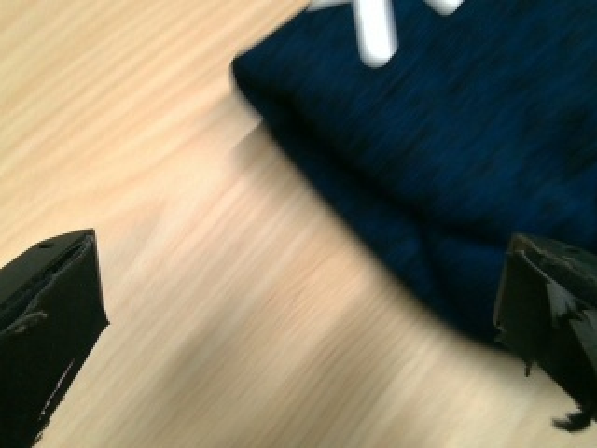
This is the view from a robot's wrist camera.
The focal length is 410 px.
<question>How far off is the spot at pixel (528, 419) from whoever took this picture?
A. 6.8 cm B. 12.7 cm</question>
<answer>B</answer>
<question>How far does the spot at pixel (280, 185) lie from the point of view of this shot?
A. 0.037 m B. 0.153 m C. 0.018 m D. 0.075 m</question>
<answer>B</answer>
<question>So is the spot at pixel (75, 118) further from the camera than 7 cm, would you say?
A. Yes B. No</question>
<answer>A</answer>
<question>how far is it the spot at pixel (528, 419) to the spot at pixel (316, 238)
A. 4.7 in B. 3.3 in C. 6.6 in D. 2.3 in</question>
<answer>B</answer>
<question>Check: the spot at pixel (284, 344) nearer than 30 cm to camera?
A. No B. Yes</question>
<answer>B</answer>
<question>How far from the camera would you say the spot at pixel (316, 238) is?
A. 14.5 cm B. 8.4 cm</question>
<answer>A</answer>
